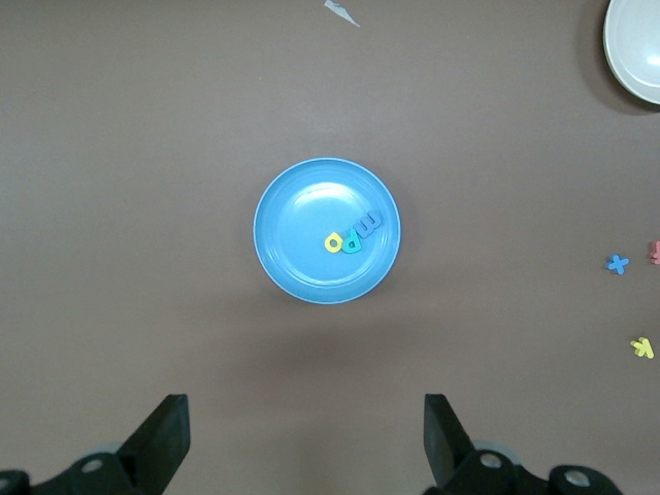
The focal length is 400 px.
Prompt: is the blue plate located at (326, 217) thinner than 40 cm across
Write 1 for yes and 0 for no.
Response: 1

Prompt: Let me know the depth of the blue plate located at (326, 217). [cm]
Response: 55.4 cm

